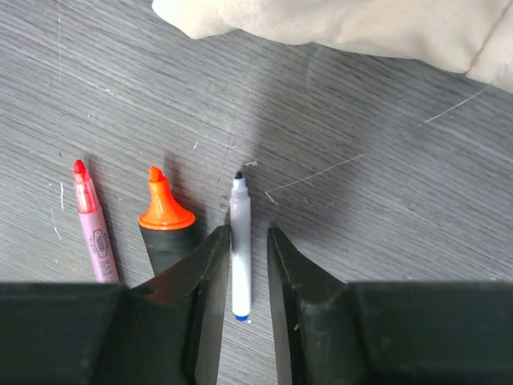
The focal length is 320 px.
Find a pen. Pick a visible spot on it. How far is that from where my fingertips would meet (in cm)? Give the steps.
Where the fingertips would meet: at (247, 233), depth ≈ 14.9 cm
Pen: at (90, 208), depth ≈ 15.3 cm
Forward = object depth - fingertip depth = 15.3 - 14.9 = 0.4 cm
Right of the fingertips ≈ -7.7 cm
Down from the fingertips ≈ -1.2 cm
Distance = √(forward² + right² + down²) = √(0.4² + (-7.7)² + (-1.2)²) = 7.8 cm
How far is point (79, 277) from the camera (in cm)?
19.0
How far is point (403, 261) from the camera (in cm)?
14.4
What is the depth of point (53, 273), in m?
0.19
